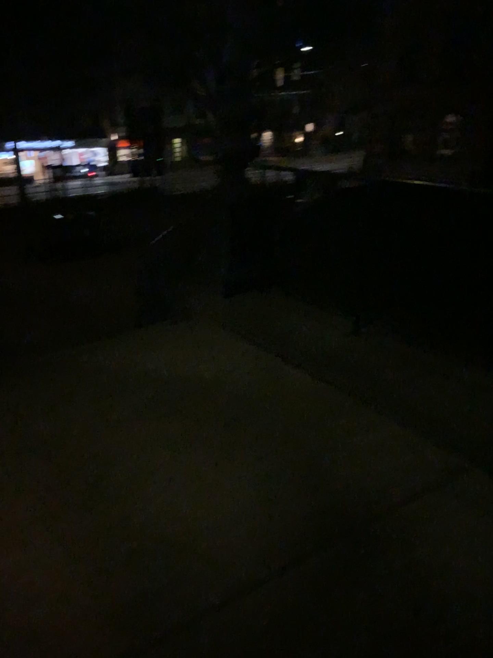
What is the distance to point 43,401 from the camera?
317cm

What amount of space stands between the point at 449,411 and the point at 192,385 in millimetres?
1477

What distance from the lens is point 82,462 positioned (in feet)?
8.46

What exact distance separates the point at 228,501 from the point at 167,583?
0.48m

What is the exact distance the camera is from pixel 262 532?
214 cm

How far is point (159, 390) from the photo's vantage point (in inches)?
130

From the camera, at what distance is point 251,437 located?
279 centimetres

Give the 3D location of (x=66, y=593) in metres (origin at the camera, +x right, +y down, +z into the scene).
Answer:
(-0.61, 0.93, 1.87)

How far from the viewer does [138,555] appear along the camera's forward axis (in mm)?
2025

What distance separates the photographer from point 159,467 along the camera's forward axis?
99.8 inches

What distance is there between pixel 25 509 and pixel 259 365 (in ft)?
5.71

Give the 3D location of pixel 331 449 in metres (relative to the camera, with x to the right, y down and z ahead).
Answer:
(0.42, 0.62, 2.67)

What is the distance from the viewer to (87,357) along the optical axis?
150 inches

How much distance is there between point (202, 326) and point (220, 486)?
6.52 feet

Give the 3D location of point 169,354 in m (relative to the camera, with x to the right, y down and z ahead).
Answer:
(-0.53, 0.23, 3.80)

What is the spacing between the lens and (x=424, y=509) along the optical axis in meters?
2.26
